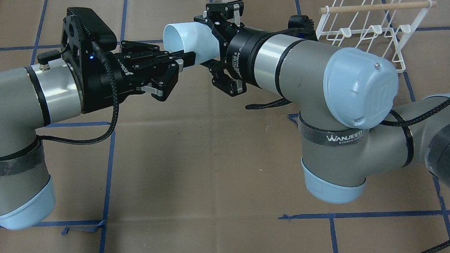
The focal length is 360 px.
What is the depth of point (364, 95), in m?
0.35
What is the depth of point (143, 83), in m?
0.48
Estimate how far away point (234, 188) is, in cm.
80.9
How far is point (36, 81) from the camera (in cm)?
41.6
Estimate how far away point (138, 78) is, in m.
0.48
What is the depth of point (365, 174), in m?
0.43
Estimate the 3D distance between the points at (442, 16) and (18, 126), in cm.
105.6
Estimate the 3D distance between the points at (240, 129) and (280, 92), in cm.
43.3
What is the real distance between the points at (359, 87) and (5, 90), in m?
0.37
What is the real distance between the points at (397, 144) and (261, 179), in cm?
42.1
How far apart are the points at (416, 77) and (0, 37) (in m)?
1.12
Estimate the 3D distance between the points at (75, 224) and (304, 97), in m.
0.61
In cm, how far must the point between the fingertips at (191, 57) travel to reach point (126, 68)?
11.2
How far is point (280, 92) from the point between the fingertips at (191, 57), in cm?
17.9
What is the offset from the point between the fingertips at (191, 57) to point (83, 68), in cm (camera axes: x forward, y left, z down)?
-13.5, 12.2, 3.8
